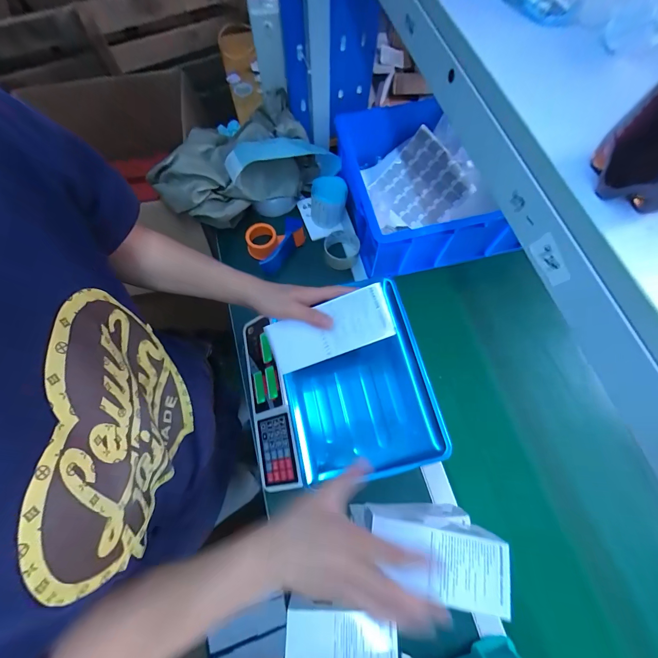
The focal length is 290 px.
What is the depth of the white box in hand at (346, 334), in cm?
38.8
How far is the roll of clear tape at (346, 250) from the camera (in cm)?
69.9
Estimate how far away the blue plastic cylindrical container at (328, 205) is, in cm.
71.0
